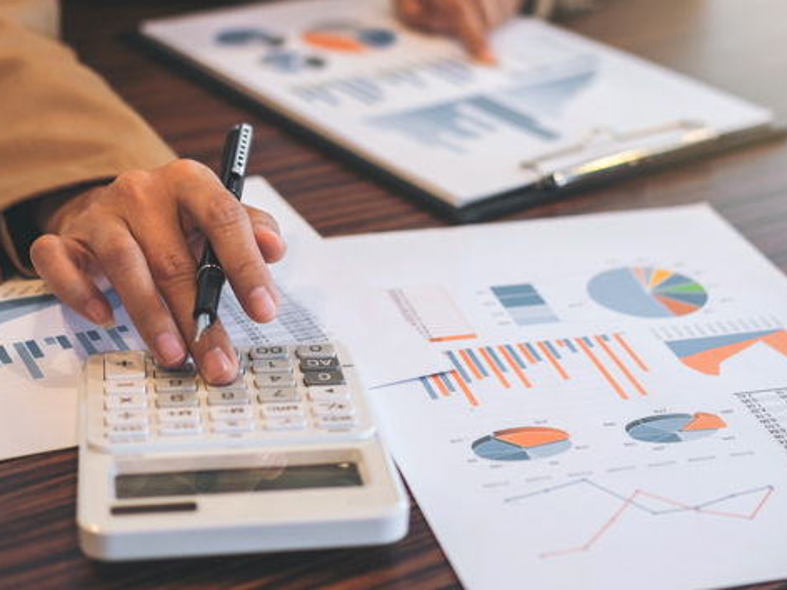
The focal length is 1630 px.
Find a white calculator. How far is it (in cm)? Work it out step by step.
Position in the image: (232, 457)
Endpoints: (79, 454), (389, 460)
Span in pixels = √((389 - 79)² + (460 - 454)²) = 310 px
Actual span ≈ 13.3 cm
Distance from the camera = focal length · actual span / span in pixels = 1630 · 13.3 / 310 = 69.9 cm
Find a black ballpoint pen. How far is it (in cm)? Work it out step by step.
Position in the image: (209, 259)
Endpoints: (197, 339), (242, 124)
Span in pixels = √((242 - 197)² + (339 - 124)²) = 220 px
Actual span ≈ 10.6 cm
Distance from the camera = focal length · actual span / span in pixels = 1630 · 10.6 / 220 = 78.5 cm
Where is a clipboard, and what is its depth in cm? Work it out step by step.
Position in the image: (459, 115)
Endpoints: (139, 40), (779, 135)
Span in pixels = √((779 - 139)² + (135 - 40)²) = 647 px
Actual span ≈ 42.5 cm
Distance from the camera = focal length · actual span / span in pixels = 1630 · 42.5 / 647 = 107.1 cm
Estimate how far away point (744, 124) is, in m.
1.06
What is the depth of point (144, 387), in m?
0.74
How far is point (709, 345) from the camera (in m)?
0.82
